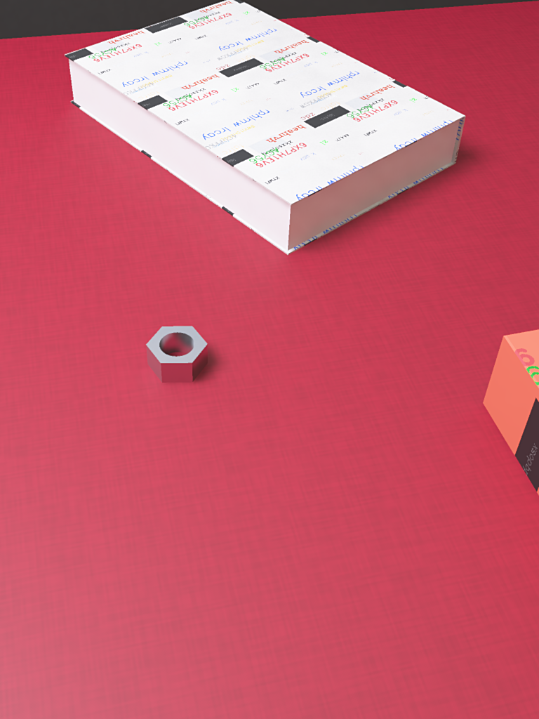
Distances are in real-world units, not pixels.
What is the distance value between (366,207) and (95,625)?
12.00 inches

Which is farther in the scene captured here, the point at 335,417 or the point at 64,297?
the point at 64,297

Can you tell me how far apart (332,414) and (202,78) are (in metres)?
0.270

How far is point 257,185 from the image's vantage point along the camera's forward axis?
503mm

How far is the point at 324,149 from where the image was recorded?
20.69 inches

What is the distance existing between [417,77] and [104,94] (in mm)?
235

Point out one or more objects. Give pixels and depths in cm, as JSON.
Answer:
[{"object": "book", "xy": [265, 119], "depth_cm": 54.8}]

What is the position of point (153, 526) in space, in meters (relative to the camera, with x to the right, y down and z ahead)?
(-0.049, 0.070, 0.377)

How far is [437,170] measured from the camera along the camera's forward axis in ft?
1.892

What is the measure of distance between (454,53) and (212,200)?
0.275 meters

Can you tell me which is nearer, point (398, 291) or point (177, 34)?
point (398, 291)

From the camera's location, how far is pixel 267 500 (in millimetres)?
388

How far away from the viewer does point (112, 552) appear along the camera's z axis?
367 millimetres

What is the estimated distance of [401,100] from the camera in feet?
1.873

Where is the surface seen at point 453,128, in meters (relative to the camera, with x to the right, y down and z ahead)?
(0.115, -0.145, 0.562)

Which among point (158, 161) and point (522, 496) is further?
point (158, 161)

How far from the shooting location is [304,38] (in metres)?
0.627

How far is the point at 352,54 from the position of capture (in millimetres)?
689
